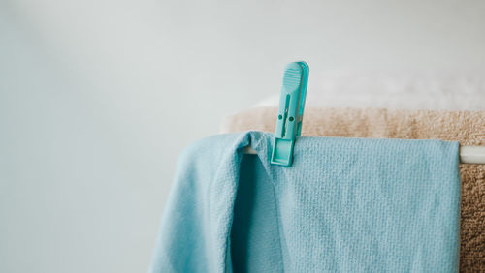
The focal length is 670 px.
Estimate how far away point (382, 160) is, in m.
0.46
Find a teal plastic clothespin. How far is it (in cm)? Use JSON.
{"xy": [290, 112], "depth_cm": 48.2}
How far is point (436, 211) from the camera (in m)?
0.44
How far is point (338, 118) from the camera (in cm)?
60.6
